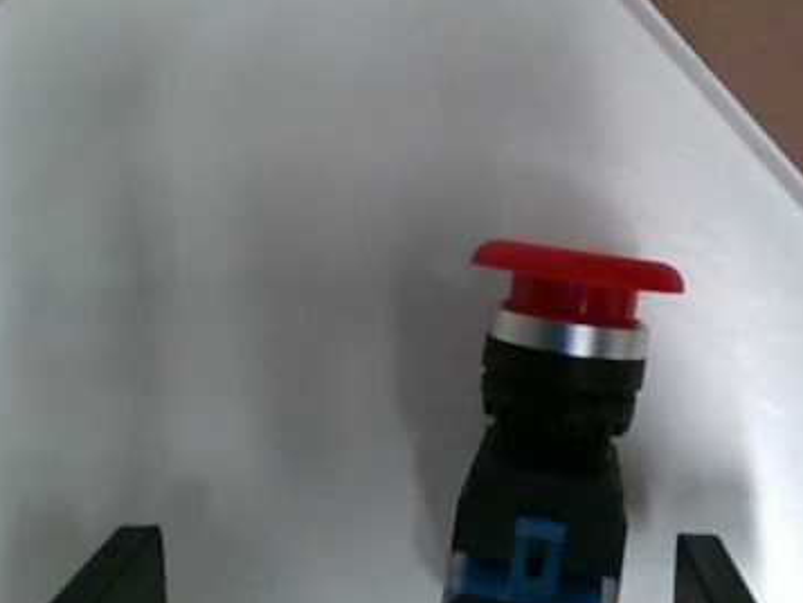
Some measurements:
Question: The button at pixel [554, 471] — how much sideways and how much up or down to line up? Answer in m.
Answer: right by 0.025, up by 0.010

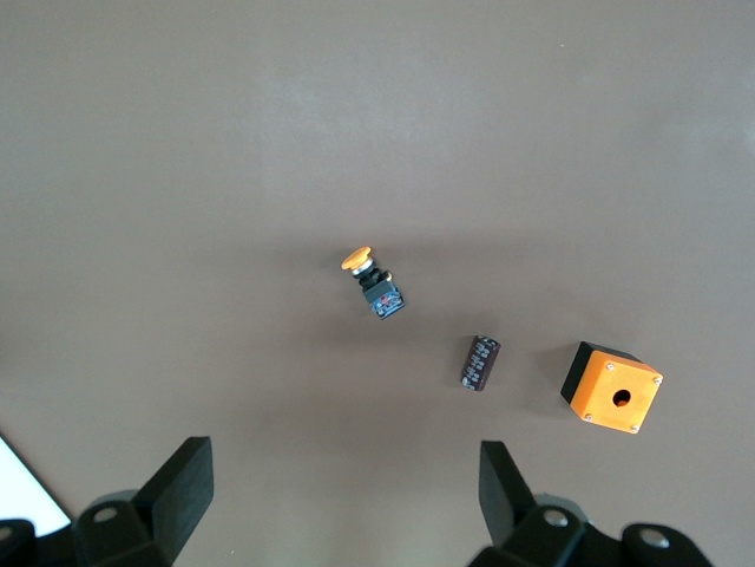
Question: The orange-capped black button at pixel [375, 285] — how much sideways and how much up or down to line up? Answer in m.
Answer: right by 0.009, up by 0.018

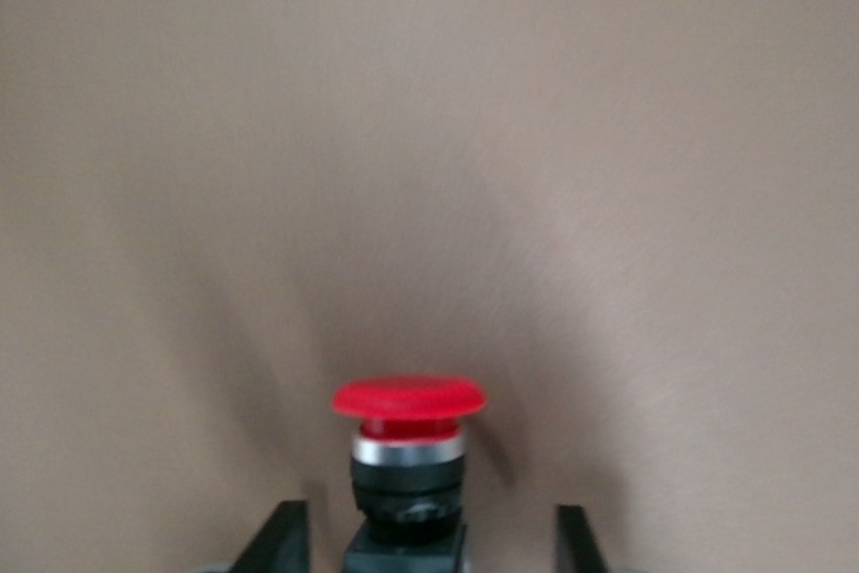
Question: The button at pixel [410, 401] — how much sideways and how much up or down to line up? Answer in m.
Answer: left by 0.004, up by 0.043

